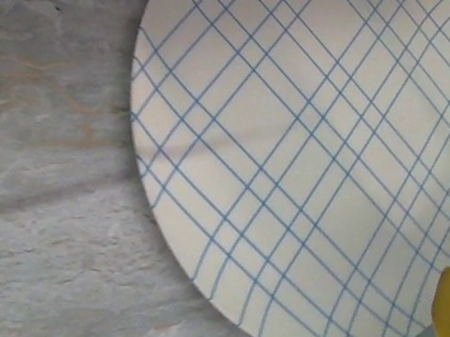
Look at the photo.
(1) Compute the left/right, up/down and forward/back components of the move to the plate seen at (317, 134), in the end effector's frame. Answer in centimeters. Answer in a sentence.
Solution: It's 7.2 centimetres right, 5.8 centimetres down and 17.1 centimetres forward.
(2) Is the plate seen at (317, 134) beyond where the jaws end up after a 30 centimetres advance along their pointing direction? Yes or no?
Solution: no
